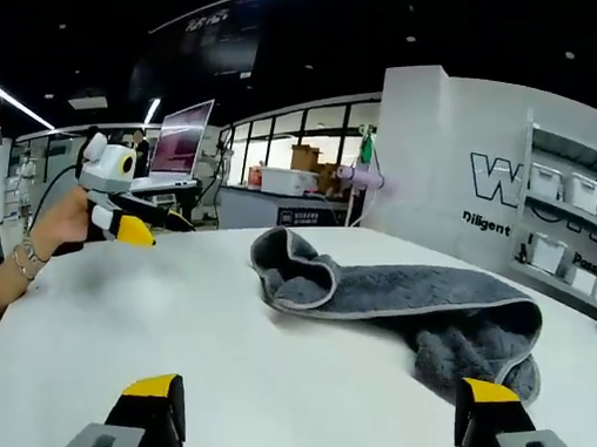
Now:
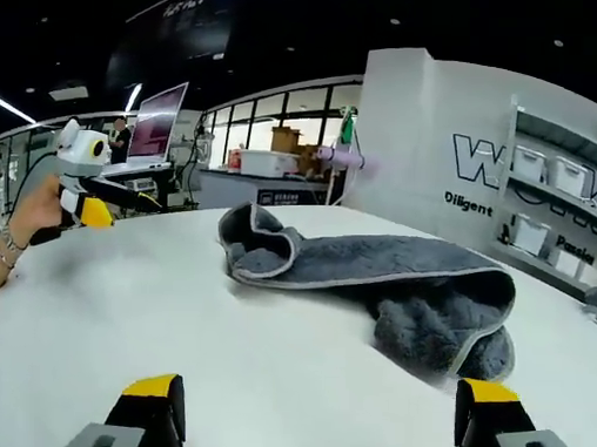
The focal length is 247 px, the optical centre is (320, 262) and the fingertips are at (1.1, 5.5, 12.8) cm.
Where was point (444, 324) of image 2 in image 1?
[478, 354]
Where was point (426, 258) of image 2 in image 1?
[460, 289]
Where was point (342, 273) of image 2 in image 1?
[382, 304]
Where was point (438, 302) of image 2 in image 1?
[472, 332]
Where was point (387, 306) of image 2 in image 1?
[425, 338]
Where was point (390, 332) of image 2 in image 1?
[430, 364]
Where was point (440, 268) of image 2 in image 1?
[474, 299]
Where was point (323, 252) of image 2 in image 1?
[361, 282]
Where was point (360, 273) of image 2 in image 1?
[399, 304]
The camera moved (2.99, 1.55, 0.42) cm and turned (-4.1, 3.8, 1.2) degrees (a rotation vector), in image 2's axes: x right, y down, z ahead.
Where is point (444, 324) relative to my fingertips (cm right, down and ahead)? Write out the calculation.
Match in image 1: (478, 354)
Lens distortion: too large to triangulate
Depth ~ 21.1 cm
Right of the camera ~ 11.8 cm
Down from the camera ~ 5.9 cm
From the fingertips = (right, down, depth) - fingertips = (11.8, 5.9, 21.1) - (1.1, 5.5, 12.8) = (10.7, 0.4, 8.3) cm
Between the fingers? no
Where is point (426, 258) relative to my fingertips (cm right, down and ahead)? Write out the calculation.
Match in image 1: (460, 289)
Lens distortion: too large to triangulate
Depth ~ 27.2 cm
Right of the camera ~ 12.4 cm
Down from the camera ~ -0.4 cm
From the fingertips = (right, down, depth) - fingertips = (12.4, -0.4, 27.2) - (1.1, 5.5, 12.8) = (11.3, -5.9, 14.4) cm
Between the fingers? no
